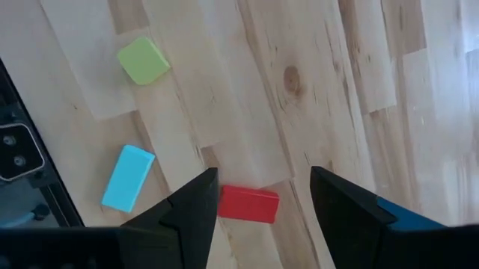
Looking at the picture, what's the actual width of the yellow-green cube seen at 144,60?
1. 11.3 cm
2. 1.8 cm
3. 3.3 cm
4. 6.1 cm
3. 3.3 cm
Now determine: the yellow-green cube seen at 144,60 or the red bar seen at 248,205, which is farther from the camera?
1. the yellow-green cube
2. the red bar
2. the red bar
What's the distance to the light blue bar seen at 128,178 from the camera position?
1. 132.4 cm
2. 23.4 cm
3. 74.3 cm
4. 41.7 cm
2. 23.4 cm
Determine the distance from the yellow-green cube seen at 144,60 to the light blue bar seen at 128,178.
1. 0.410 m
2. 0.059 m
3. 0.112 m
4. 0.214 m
3. 0.112 m
